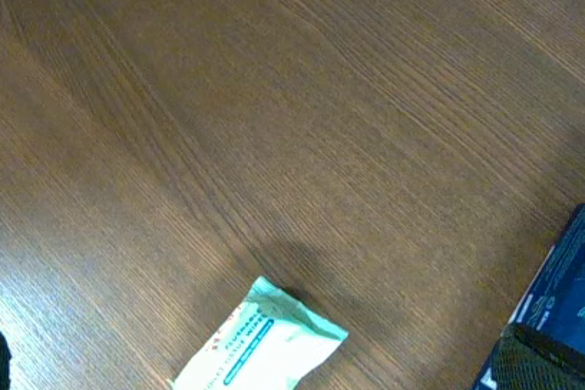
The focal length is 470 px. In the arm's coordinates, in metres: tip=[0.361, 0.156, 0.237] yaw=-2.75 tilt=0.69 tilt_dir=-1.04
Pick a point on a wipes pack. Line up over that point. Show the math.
Wipes pack: at (273, 341)
Where the gripper would land: (302, 314)
Gap right in the picture ≈ -0.018 m
Gap up in the picture ≈ -0.017 m
Picture right, in the arm's axes = (cos(yaw), sin(yaw)) = (cos(-2.75), sin(-2.75)) = (-0.924, -0.382)
Picture up, in the arm's axes = (-sin(yaw), cos(yaw)) = (0.382, -0.924)
Move = gap right × picture right + gap up × picture up = -0.018 × (-0.924, -0.382) + (-0.017) × (0.382, -0.924) = (0.010, 0.023) m
Goal = tip + move = (0.361, 0.156) + (0.010, 0.023) = (0.371, 0.179) m
Distance to move = √(0.010² + 0.023²) = 0.025 m
Lined up before moving (within 0.02 m)? 0.025 ≥ 0.02, so no
